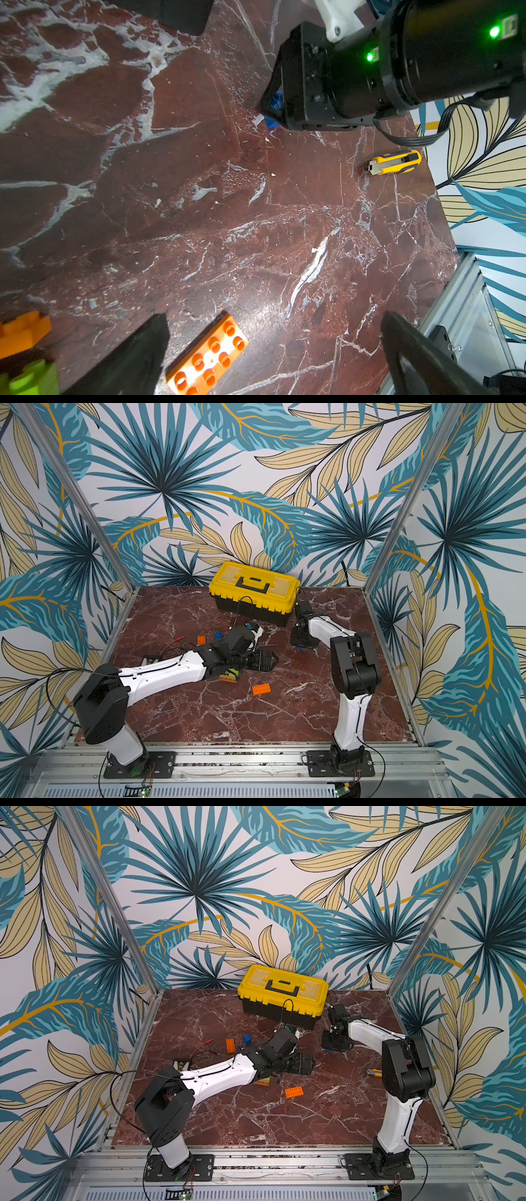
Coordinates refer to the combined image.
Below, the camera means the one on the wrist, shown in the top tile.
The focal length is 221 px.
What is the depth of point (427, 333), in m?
0.364
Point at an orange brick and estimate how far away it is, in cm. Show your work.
Pixel: (206, 355)
Edges: (195, 346), (223, 374)
Size in pixels = √((223 - 195)² + (374 - 346)²) = 40 px
True size ≈ 3.4 cm
Distance = focal length × true size / size in pixels = 221 × 3.4 / 40 = 18.8 cm
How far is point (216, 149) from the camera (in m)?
0.230
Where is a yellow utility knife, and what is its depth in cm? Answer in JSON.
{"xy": [395, 161], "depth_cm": 37.7}
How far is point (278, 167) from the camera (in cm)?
26.7
